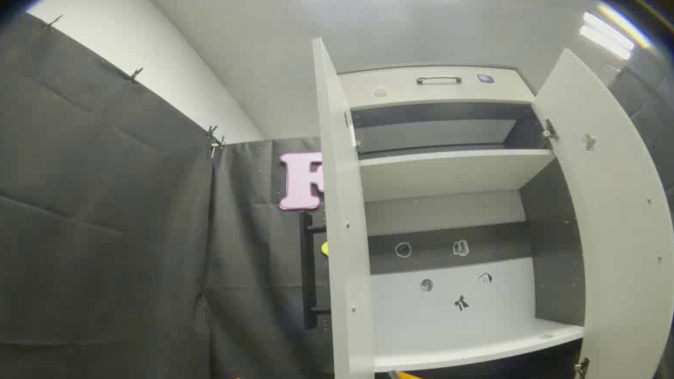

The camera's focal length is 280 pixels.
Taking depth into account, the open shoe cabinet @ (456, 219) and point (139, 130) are 1323 mm apart.
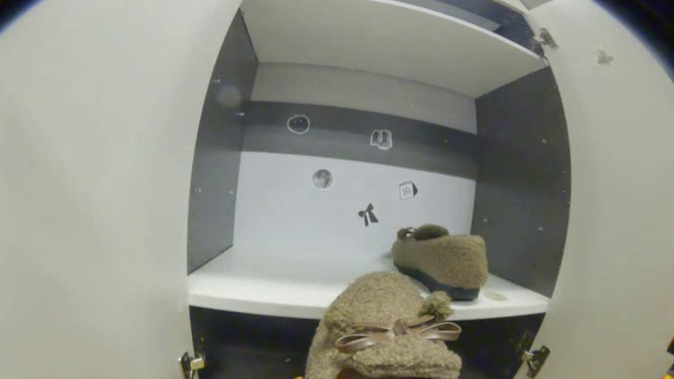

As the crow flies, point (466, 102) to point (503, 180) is 291 mm.
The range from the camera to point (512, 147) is 521 mm.
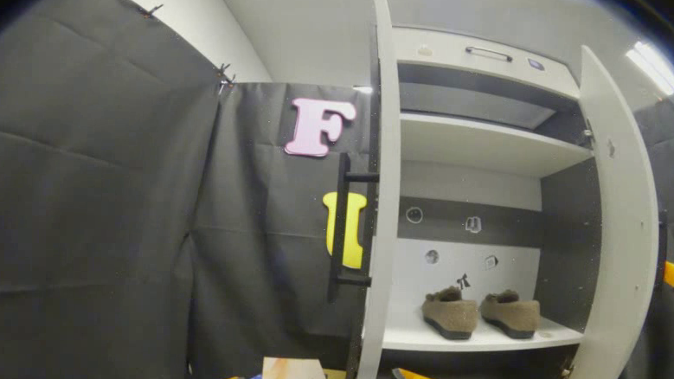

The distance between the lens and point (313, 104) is 1359 mm.
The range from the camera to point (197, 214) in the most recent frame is 1094 mm.
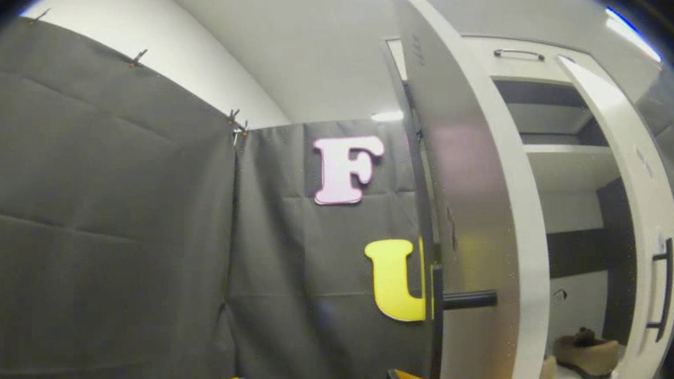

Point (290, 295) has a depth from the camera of 959 mm.
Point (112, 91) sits 652 mm from the camera.
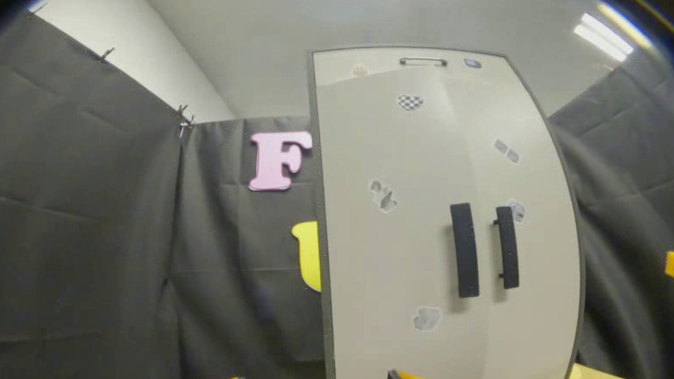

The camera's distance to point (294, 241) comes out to 1168 mm.
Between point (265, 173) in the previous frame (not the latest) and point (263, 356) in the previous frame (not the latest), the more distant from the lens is point (265, 173) in the previous frame (not the latest).
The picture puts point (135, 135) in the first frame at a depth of 979 mm.
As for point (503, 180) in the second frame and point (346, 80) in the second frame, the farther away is point (346, 80) in the second frame.
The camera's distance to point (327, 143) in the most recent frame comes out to 583 mm.
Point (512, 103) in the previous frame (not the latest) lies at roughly 496 mm from the camera.
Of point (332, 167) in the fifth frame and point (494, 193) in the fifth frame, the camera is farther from point (332, 167) in the fifth frame.
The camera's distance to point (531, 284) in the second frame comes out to 375 mm.
